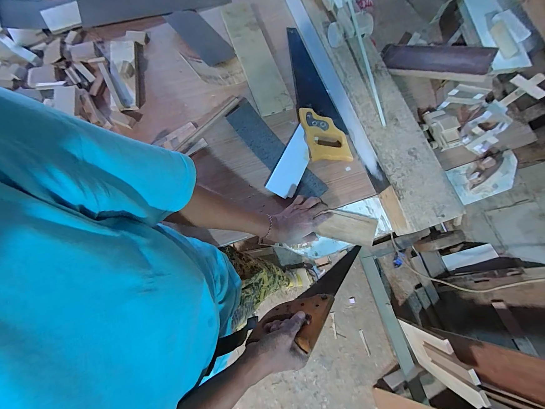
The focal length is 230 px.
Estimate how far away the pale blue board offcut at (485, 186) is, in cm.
55.0
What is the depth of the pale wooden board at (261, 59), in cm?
62.0
